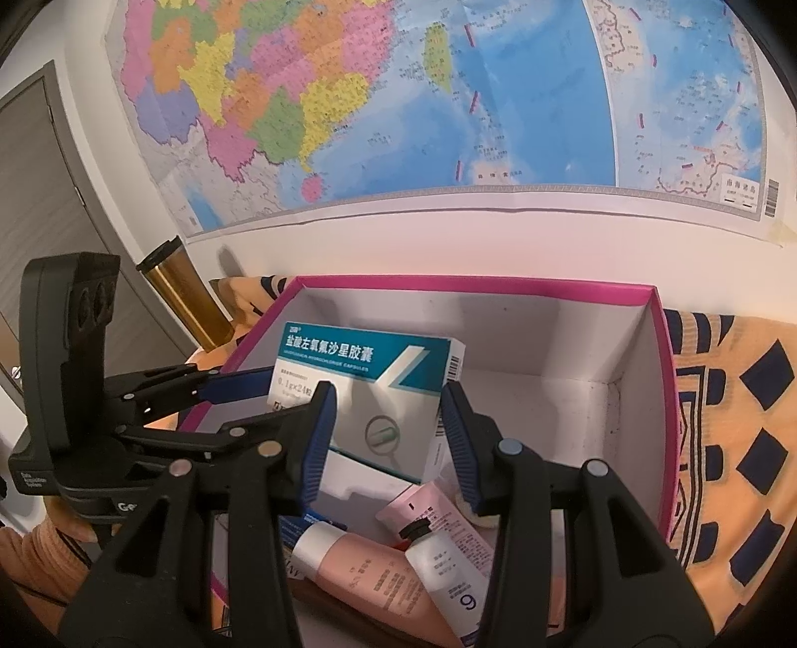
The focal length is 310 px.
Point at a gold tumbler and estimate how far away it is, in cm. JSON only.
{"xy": [167, 266], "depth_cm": 36.2}
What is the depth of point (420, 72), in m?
0.163
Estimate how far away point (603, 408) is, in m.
0.185
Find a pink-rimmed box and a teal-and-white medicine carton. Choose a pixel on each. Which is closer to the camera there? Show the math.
Pink-rimmed box: pixel (571, 370), depth ≈ 20.8 cm
Teal-and-white medicine carton: pixel (388, 379), depth ≈ 13.7 cm
Comparison: 13.7 < 20.8
Answer: teal-and-white medicine carton
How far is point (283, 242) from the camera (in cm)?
39.1
